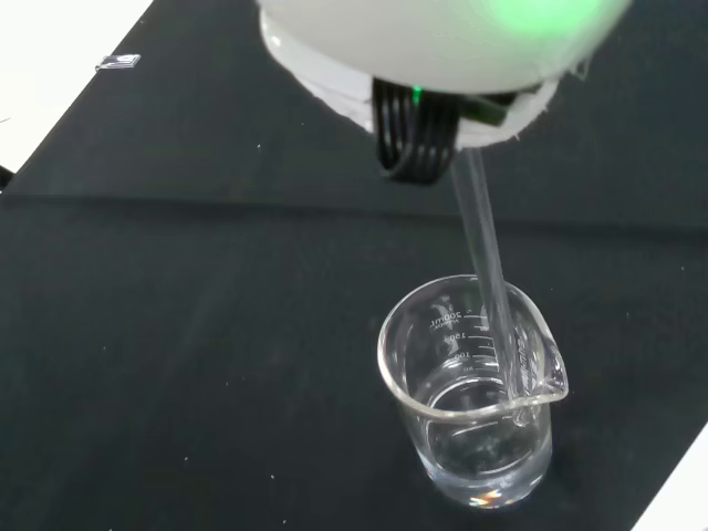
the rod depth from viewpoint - 28.4 cm
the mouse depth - no mouse in this image
